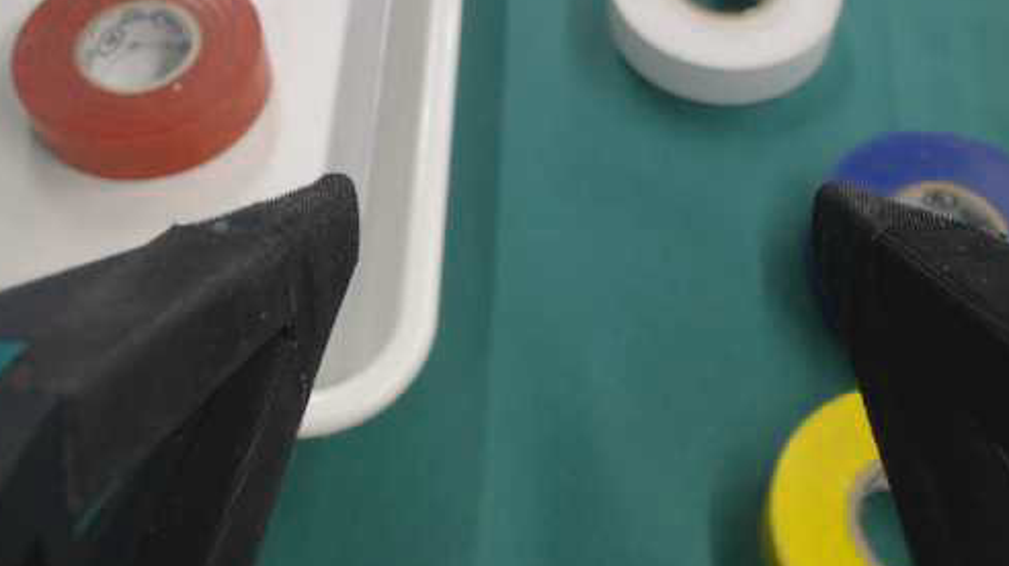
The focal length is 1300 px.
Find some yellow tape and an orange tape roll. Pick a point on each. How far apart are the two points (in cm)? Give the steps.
Yellow tape: at (827, 470), depth ≈ 32.7 cm
Orange tape roll: at (138, 60), depth ≈ 41.3 cm
Offset across the image ≈ 22.9 cm
Depth offset = 41.3 − 32.7 = 8.6 cm
Total distance = √(offset across the image² + depth offset²) = √(22.9² + 8.6²) = 24.5 cm
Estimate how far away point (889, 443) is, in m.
0.140
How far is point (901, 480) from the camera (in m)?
0.137
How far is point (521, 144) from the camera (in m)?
0.405
